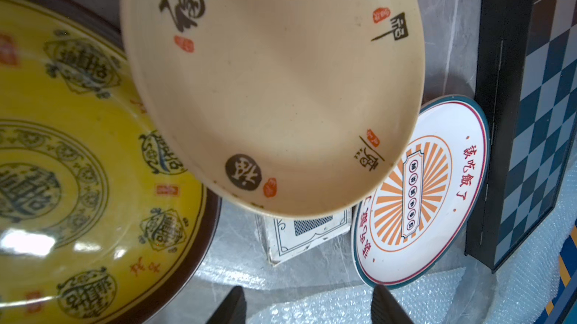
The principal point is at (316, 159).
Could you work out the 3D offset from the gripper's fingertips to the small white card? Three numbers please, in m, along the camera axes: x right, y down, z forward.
[-0.013, -0.005, 0.058]
